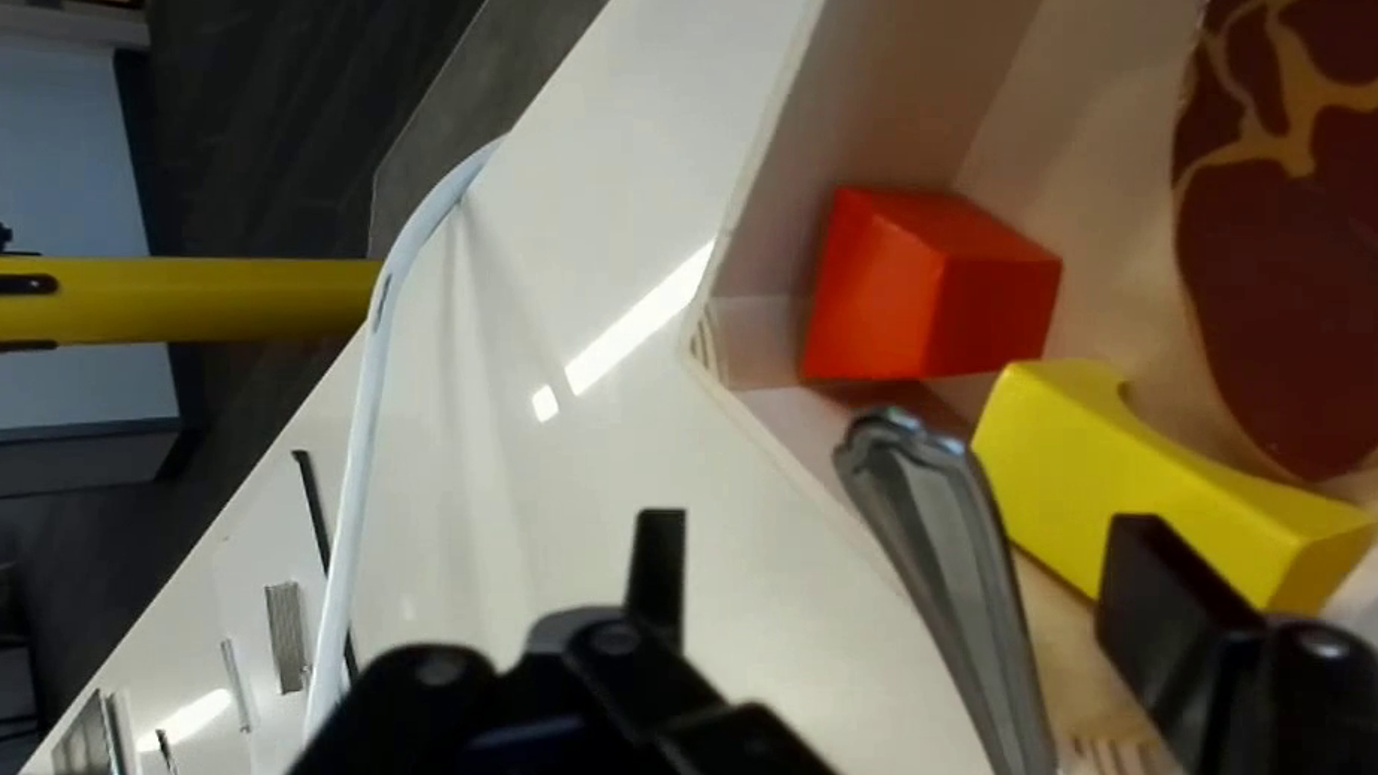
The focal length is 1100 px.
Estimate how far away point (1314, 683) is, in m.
0.11
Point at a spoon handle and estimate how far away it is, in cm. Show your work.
Position in the image: (965, 592)
Opposite edges: (877, 410), (1055, 759)
Size in the image = sqrt((1055 - 877)^2 + (759 - 410)^2) = 392 px
Actual size: about 5.9 cm
Distance from the camera = focal length * actual size / size in the image = 1100 * 5.9 / 392 = 16.6 cm
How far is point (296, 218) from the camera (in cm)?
312.7
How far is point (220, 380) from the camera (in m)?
3.82
